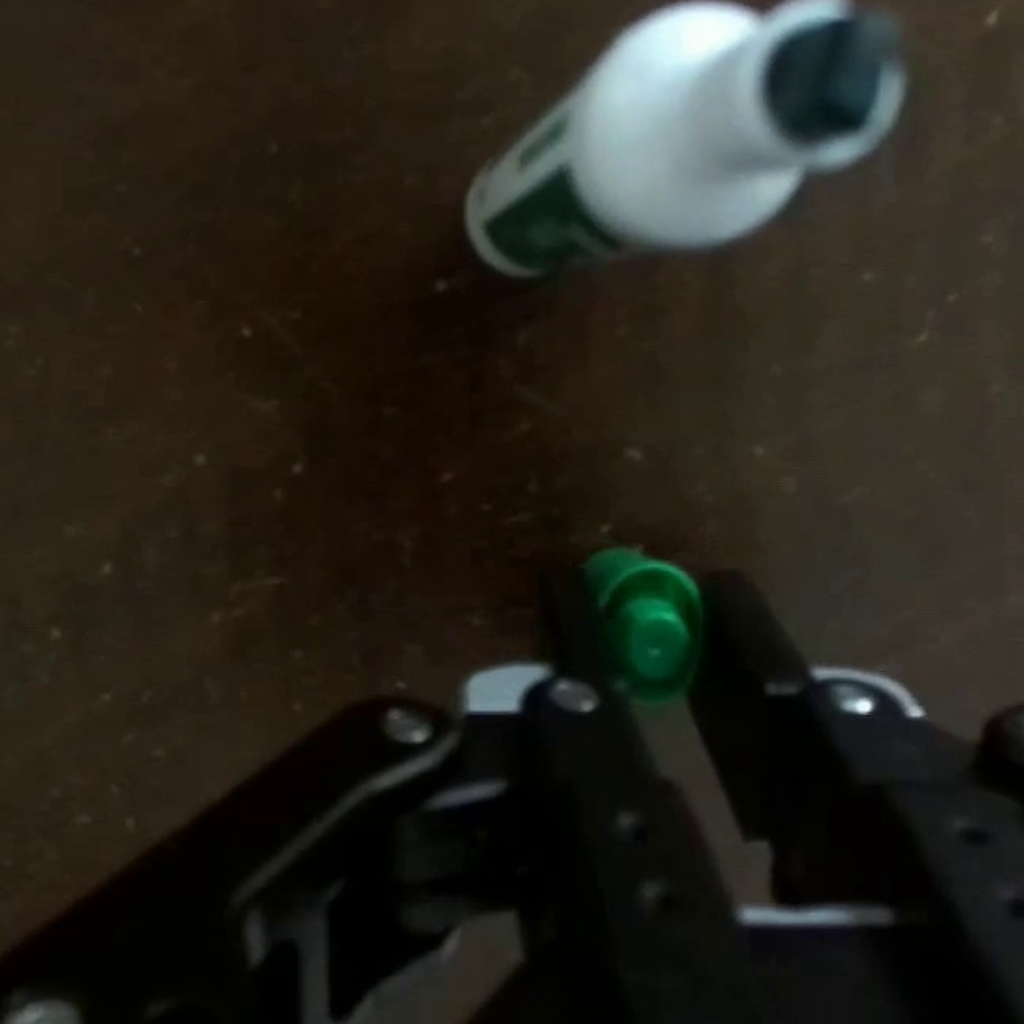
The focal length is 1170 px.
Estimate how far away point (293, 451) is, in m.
0.178
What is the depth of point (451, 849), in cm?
12.0
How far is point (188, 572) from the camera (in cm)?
18.1
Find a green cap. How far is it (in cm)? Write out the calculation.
Pixel: (648, 597)
Opposite edges: (632, 550), (677, 696)
Size in the image = sqrt((677 - 632)**2 + (696 - 550)**2) = 153 px
Physical size ~ 2.1 cm
Distance = focal length * physical size / size in the image = 1170 * 2.1 / 153 = 16.1 cm
